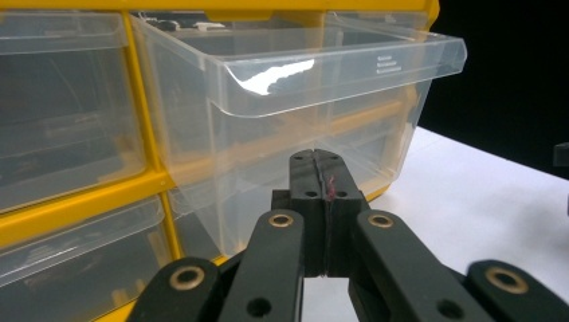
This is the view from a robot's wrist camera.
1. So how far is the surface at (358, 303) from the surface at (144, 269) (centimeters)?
16.7 cm
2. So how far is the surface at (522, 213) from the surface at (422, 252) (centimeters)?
37.9 cm
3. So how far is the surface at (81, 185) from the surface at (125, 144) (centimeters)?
2.9 cm
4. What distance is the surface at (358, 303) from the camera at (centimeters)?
7.4 cm
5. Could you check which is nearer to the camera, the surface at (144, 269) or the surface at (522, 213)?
the surface at (144, 269)
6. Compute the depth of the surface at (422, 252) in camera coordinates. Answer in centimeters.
6.2 cm
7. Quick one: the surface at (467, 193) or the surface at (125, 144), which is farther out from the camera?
the surface at (467, 193)
